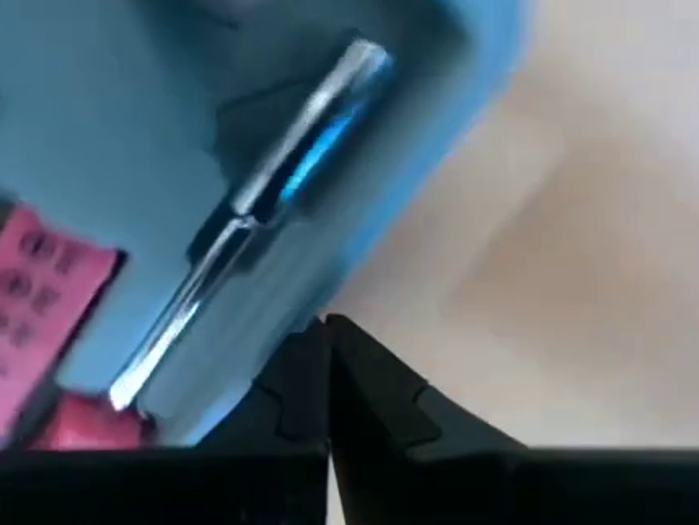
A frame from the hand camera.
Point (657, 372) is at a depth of 0.126 metres.
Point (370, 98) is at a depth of 0.100 metres.
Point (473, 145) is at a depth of 0.110 metres.
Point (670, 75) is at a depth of 0.106 metres.
